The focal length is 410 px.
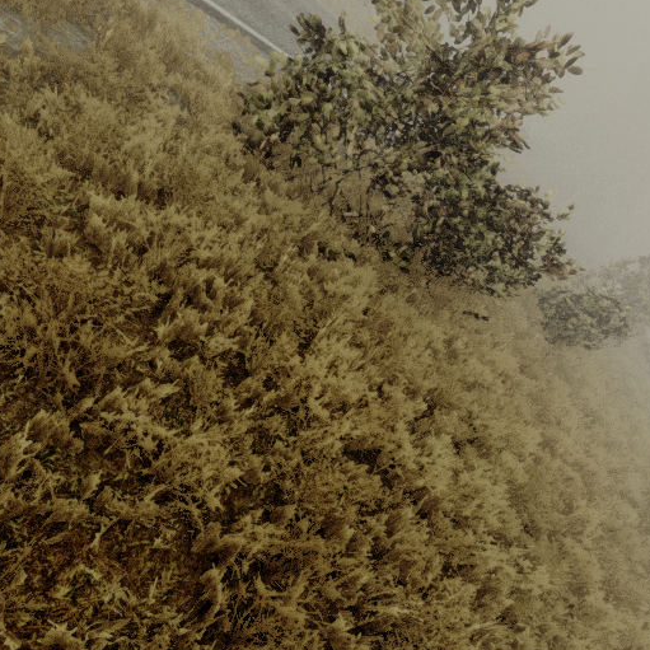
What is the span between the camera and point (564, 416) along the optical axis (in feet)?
26.2

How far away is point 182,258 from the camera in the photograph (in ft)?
13.8

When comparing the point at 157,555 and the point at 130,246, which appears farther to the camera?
the point at 130,246

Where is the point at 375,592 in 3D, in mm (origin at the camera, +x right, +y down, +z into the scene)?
(406, 2122, 3040)

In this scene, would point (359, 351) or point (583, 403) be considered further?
point (583, 403)

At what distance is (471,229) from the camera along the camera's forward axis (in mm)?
6043

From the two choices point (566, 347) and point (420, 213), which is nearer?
point (420, 213)

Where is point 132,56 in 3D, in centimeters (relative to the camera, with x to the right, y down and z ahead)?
(-214, -297, 493)

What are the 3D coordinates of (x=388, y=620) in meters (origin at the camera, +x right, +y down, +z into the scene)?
(0.51, 2.37, 3.05)

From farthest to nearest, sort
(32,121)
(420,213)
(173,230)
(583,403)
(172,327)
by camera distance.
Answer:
(583,403), (420,213), (32,121), (173,230), (172,327)

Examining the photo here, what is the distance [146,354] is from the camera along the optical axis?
3.32 meters

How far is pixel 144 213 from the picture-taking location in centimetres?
373

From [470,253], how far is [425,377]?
2.32m

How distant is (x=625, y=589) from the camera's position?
5.23m

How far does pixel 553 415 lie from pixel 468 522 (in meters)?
4.83

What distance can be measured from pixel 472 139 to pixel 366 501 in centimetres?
397

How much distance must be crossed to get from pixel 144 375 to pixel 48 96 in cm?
280

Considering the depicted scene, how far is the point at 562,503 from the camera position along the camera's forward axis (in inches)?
227

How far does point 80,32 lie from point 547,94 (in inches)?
208

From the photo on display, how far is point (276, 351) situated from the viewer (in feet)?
11.5

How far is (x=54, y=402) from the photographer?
2697 mm

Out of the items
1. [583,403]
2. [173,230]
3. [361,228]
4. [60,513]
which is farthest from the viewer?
[583,403]

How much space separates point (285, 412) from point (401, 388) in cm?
136
